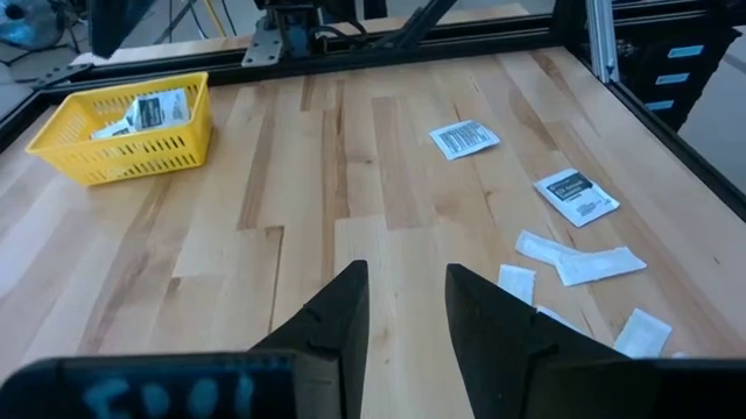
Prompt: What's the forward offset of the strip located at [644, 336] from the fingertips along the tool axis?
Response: 9.6 centimetres ahead.

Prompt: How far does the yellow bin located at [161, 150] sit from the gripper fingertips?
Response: The gap is 34.8 centimetres.

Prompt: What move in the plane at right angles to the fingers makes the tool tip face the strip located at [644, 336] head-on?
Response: Shift it 15.6 centimetres to the right and 9.7 centimetres down.

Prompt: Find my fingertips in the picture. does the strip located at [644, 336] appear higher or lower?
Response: In the picture, the strip located at [644, 336] appears lower than the fingertips.

